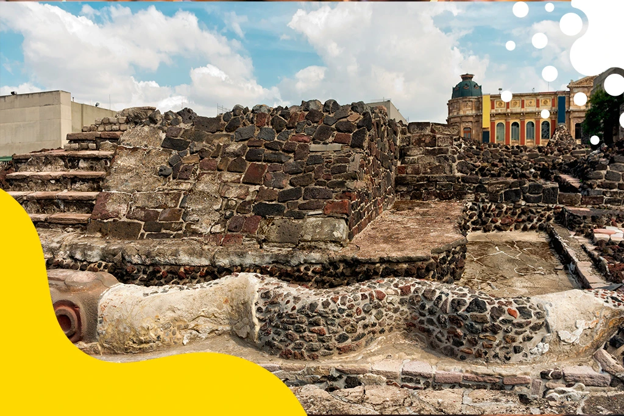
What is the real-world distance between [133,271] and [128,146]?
2024 millimetres

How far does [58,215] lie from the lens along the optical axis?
223 inches

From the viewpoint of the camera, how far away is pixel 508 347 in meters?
3.04

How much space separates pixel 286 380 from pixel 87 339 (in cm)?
170

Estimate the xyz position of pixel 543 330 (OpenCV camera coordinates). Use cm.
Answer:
(164, 87, 304)

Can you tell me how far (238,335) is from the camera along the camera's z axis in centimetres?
359

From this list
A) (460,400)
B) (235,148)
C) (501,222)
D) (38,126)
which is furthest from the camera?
(38,126)

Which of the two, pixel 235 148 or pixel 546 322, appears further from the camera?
pixel 235 148

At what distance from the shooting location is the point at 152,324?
3.51 meters

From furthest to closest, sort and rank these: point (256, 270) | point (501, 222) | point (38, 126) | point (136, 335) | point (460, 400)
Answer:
point (38, 126)
point (501, 222)
point (256, 270)
point (136, 335)
point (460, 400)

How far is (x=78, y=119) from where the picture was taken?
40.2ft

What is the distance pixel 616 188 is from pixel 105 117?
8.85m

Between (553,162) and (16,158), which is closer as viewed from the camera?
(16,158)

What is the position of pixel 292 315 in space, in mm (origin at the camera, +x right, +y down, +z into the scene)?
(-148, 834, 3316)

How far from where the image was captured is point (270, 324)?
340 cm

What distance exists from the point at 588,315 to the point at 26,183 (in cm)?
700

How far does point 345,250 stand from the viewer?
4.59 metres

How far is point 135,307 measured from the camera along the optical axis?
356 cm

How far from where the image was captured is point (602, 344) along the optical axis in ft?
10.2

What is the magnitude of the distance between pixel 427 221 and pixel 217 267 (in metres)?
3.09

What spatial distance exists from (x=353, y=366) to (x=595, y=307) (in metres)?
1.81

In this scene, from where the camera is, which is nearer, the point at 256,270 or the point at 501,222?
the point at 256,270

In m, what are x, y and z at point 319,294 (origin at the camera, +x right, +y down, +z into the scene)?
(0.06, 0.69, 3.43)
